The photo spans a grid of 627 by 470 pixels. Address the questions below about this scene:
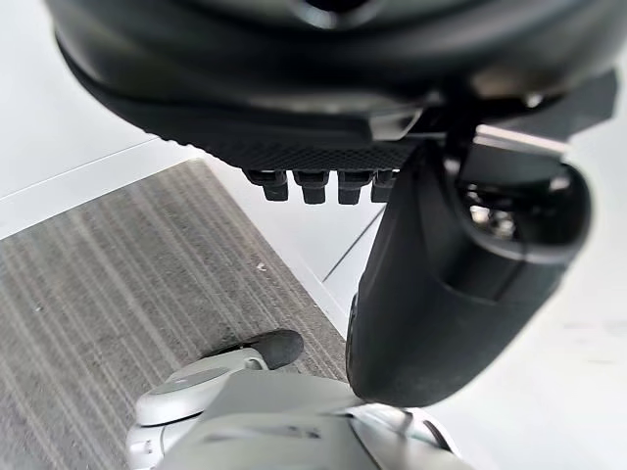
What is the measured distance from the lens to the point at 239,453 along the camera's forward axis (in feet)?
0.46

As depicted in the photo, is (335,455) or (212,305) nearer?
(335,455)

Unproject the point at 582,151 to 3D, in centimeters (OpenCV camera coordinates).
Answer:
(14.0, -5.3, 16.0)

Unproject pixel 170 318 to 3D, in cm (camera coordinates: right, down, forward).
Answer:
(-29.3, 13.2, 55.7)

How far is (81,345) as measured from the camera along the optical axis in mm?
506

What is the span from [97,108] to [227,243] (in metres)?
0.31

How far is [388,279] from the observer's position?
57mm

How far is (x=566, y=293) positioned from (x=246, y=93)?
0.829ft

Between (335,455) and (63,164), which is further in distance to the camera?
(63,164)

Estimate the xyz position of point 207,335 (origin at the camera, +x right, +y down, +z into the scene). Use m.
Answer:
(-0.228, 0.165, 0.563)

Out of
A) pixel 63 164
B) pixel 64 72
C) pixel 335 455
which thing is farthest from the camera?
pixel 63 164

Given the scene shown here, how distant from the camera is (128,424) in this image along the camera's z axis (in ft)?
1.59

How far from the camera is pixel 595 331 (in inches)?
8.22

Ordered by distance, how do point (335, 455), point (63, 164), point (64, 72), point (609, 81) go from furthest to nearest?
point (63, 164)
point (64, 72)
point (335, 455)
point (609, 81)

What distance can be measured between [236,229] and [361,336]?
628 millimetres

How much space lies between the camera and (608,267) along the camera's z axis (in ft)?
0.59

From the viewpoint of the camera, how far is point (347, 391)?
19.1 cm

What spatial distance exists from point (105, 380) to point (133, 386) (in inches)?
1.83

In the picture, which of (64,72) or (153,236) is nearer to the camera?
(64,72)

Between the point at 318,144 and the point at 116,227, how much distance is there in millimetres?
680

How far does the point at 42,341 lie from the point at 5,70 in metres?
0.41

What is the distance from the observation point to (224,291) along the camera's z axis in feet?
1.97

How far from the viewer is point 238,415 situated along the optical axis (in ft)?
0.57
